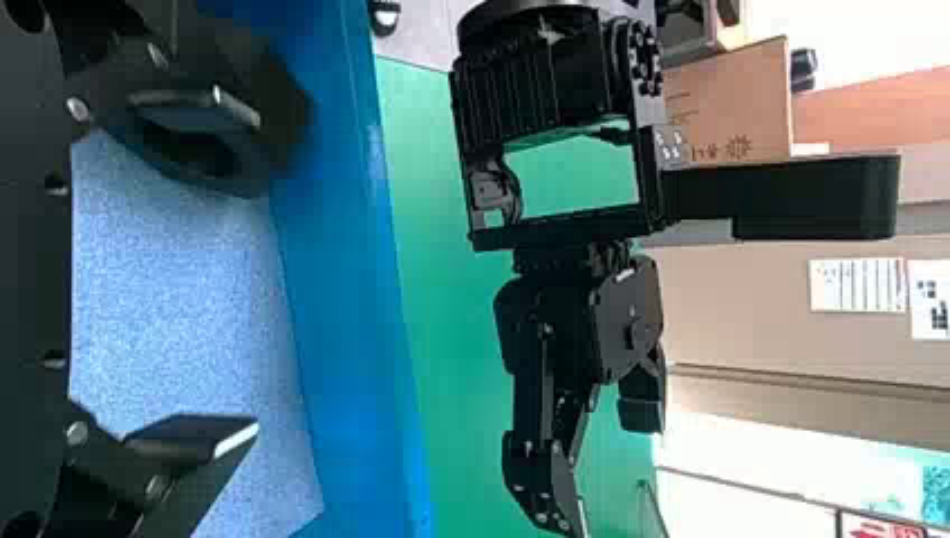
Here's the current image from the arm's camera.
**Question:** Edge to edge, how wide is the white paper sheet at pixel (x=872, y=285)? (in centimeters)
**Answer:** Around 20.4 centimetres.

